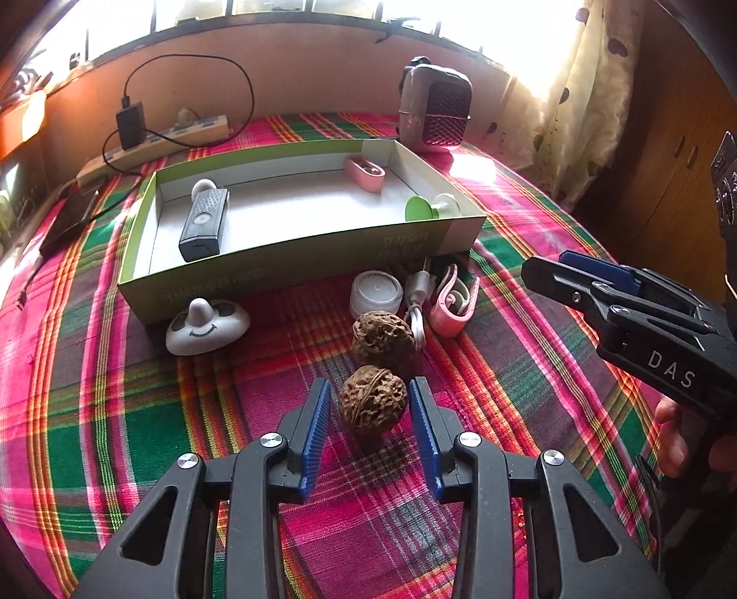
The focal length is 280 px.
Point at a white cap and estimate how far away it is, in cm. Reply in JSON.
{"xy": [374, 290], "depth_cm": 14.8}
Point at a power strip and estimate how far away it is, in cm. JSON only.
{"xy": [211, 130], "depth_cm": 29.0}
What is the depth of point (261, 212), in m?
0.202
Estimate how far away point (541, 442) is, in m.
0.124
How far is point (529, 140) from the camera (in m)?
0.560
